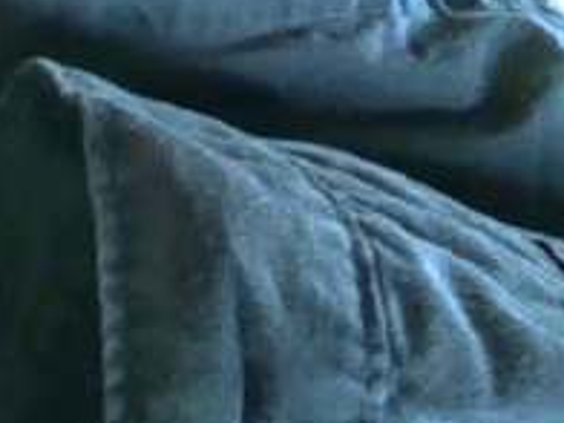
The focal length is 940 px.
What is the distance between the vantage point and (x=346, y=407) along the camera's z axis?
5.85 inches

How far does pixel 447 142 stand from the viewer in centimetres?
23.7

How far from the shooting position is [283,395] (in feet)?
0.47

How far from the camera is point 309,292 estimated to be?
5.87 inches

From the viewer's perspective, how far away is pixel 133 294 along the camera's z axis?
0.14m

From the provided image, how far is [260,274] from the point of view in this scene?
143 mm

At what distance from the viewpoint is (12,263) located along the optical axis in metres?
0.16
